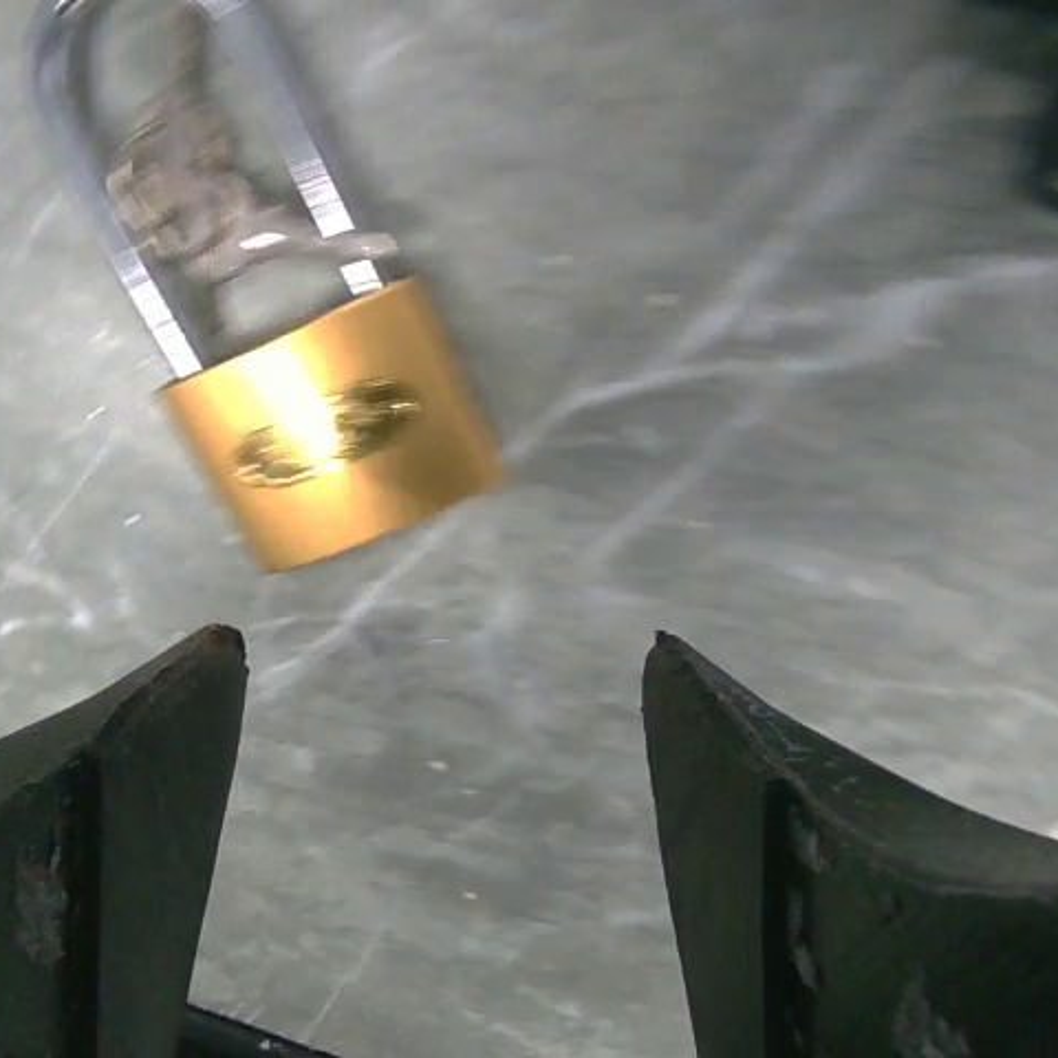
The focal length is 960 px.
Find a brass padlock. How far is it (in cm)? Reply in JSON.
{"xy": [331, 419], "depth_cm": 18.8}
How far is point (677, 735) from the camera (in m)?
0.12
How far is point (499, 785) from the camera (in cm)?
24.2
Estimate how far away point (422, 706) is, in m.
0.23
